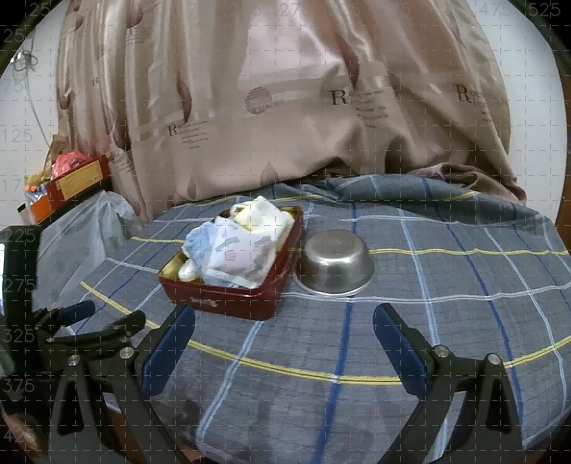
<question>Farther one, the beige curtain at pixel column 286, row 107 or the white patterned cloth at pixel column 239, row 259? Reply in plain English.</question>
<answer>The beige curtain, I'd say.</answer>
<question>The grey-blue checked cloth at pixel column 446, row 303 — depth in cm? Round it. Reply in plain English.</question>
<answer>Maybe 21 centimeters.</answer>
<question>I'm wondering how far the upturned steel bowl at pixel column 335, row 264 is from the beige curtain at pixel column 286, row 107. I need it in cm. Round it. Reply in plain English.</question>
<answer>44 centimeters or so.</answer>
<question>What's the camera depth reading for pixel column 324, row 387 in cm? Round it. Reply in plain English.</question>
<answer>Roughly 17 centimeters.</answer>
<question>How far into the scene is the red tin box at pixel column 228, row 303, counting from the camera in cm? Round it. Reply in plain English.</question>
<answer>About 25 centimeters from the camera.</answer>
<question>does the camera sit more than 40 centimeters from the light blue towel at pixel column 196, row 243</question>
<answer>no</answer>
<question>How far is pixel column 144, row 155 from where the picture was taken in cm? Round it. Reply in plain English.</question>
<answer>I'd say 60 centimeters.</answer>
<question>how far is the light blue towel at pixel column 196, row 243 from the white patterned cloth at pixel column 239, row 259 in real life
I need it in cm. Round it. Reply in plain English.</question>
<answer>7 centimeters</answer>
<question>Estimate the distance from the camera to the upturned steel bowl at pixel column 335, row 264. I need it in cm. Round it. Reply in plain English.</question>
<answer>Maybe 27 centimeters.</answer>
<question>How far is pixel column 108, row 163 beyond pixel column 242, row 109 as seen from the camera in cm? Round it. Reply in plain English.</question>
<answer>Just about 25 centimeters.</answer>
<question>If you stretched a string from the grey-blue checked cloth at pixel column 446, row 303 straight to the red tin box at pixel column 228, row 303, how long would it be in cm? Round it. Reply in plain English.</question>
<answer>Best guess: 27 centimeters.</answer>
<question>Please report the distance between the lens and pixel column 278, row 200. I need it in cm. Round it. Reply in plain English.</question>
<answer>Estimated at 57 centimeters.</answer>
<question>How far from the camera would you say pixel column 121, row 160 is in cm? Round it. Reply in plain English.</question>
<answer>60 centimeters or so.</answer>
